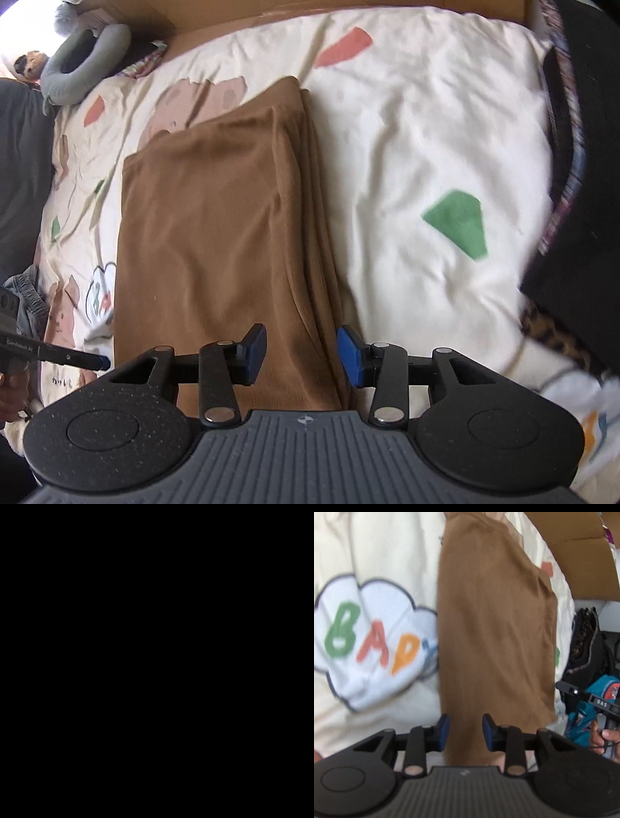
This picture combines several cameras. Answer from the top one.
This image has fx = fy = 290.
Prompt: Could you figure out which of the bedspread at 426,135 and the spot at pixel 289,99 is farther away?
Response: The spot at pixel 289,99.

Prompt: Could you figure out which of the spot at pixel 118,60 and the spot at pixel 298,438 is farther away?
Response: The spot at pixel 118,60.

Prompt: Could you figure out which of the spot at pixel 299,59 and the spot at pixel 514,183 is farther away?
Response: The spot at pixel 299,59.

